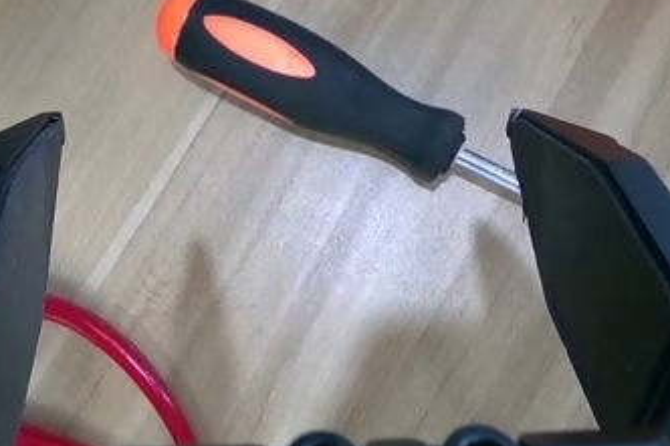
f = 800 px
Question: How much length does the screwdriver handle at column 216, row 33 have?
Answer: 8.4 cm

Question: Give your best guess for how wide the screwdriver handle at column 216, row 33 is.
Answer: 2.2 cm

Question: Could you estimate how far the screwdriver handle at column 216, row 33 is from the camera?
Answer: 20.3 cm

